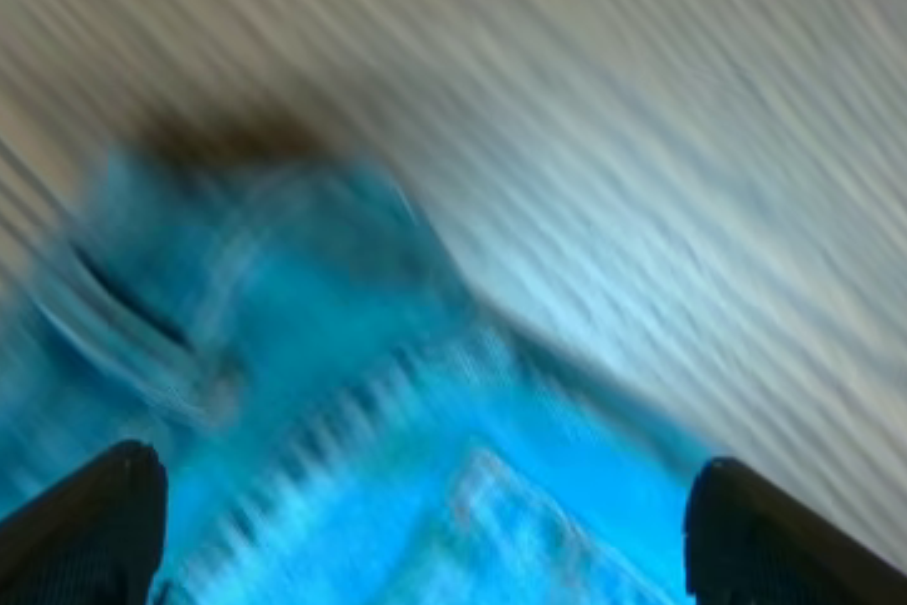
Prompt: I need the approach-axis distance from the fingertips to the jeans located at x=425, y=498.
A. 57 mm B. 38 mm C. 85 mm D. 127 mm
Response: C. 85 mm

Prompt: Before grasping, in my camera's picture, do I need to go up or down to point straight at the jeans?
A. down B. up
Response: A. down

